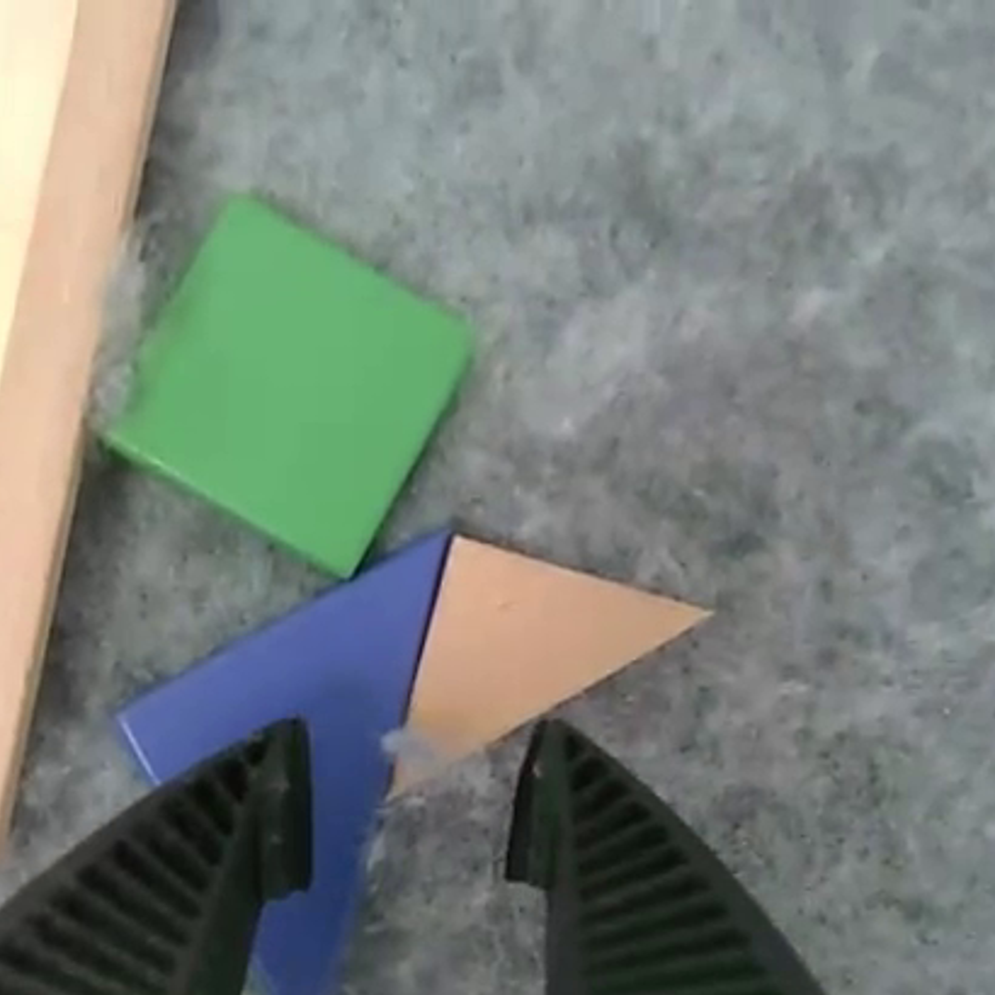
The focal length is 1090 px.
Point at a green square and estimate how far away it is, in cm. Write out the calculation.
Pixel: (297, 374)
Edges: (163, 312), (416, 455)
Size in the image = sqrt((416 - 163)^2 + (455 - 312)^2) = 291 px
Actual size ≈ 3.6 cm
Depth = focal length * actual size / size in the image = 1090 * 3.6 / 291 = 13.5 cm
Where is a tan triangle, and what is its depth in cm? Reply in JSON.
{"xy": [527, 632], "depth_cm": 13.9}
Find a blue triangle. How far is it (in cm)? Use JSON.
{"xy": [333, 666], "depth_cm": 13.5}
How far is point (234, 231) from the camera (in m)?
0.14
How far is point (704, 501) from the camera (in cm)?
15.0
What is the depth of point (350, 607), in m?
0.14
